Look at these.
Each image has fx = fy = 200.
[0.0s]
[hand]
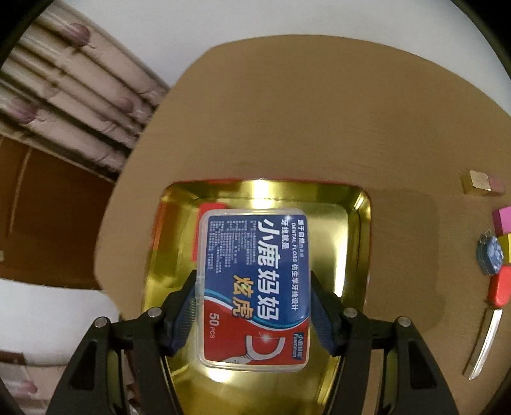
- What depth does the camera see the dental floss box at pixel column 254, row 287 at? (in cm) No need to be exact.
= 9
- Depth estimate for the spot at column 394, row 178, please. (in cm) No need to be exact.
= 14
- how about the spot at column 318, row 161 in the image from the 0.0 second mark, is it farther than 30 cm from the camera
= No
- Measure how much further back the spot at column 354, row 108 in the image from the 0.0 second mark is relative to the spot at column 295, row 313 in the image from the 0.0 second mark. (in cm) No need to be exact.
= 8
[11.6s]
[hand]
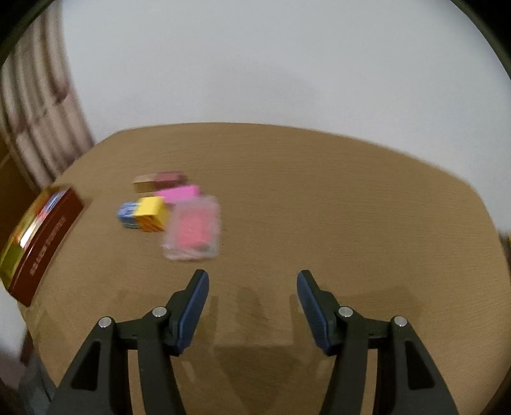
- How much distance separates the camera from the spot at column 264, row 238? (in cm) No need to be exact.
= 18
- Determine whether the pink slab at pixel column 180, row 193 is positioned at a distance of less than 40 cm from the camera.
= Yes
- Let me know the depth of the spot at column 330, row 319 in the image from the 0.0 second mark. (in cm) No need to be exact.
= 7
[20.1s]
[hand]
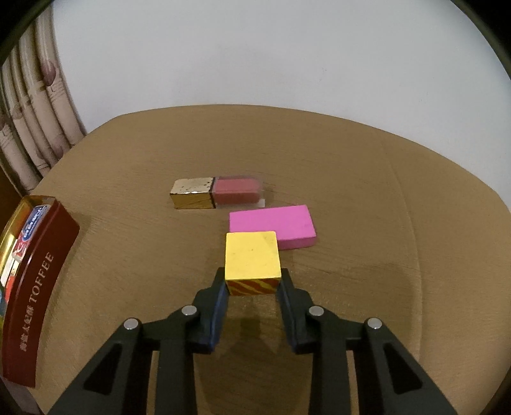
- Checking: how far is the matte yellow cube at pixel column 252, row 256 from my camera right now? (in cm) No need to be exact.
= 10
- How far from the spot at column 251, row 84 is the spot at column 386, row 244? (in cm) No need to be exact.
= 33
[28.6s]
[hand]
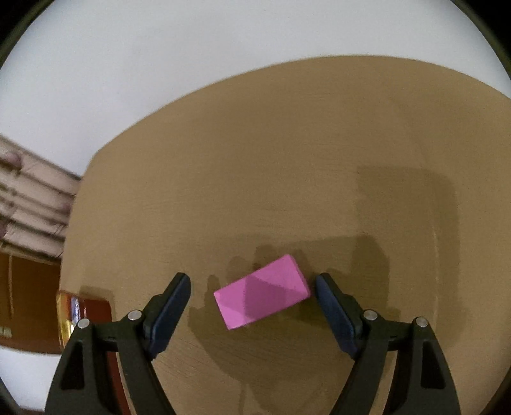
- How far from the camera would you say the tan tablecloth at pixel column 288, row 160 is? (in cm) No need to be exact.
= 13
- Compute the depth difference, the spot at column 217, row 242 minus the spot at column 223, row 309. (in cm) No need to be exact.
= 3
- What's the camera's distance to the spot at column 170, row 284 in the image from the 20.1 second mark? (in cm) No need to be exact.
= 12
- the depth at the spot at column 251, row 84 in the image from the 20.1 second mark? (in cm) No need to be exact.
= 30
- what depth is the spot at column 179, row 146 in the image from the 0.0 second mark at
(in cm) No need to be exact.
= 22
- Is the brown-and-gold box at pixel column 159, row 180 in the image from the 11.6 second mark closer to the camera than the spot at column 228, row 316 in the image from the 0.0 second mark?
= No
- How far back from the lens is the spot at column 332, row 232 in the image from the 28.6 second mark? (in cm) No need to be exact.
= 11
